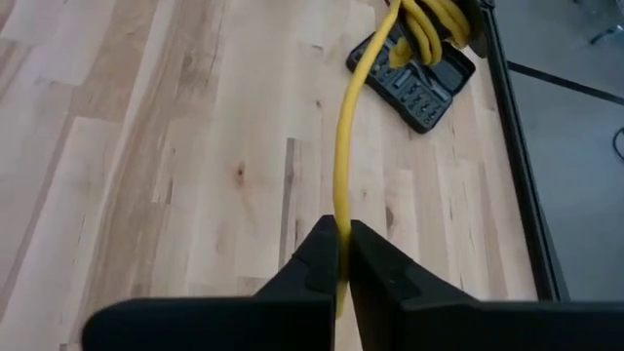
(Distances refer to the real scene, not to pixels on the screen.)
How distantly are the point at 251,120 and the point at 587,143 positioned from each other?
2248 mm

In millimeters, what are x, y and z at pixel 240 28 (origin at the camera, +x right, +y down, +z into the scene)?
(-98, -198, 420)

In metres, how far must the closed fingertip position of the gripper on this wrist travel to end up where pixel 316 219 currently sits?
0.255

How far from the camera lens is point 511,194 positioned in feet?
1.548

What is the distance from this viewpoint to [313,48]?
447 millimetres

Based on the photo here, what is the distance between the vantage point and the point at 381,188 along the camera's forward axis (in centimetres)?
40.4

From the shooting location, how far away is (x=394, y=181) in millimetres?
413

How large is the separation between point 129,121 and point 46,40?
0.126 metres

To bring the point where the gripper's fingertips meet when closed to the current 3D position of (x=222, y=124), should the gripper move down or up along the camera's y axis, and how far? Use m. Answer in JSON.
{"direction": "up", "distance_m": 0.080}

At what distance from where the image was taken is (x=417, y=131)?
45.1 cm

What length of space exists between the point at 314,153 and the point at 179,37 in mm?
219

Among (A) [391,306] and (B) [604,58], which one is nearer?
(A) [391,306]

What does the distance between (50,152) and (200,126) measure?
14.1 centimetres

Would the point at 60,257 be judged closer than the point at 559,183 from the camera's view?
Yes

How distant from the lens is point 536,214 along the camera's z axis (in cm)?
44.8

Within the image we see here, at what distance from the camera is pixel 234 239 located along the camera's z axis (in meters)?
0.327

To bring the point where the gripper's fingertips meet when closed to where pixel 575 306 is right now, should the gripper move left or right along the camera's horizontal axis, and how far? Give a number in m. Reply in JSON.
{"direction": "right", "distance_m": 0.020}

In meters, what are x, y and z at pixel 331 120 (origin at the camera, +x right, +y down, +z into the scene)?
(0.023, -0.074, 0.415)

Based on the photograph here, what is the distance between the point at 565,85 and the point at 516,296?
7.208ft

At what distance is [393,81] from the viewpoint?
450mm

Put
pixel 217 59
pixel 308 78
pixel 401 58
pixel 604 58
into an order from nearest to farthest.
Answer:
pixel 401 58 → pixel 217 59 → pixel 308 78 → pixel 604 58

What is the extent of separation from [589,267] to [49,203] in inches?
81.04

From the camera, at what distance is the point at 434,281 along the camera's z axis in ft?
0.215

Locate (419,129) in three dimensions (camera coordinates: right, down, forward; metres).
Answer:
(0.150, -0.068, 0.446)

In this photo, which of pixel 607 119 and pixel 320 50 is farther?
pixel 607 119

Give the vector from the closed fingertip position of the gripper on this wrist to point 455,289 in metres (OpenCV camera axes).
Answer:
(0.018, 0.004, -0.047)

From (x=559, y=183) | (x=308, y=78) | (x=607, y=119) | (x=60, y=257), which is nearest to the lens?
(x=60, y=257)
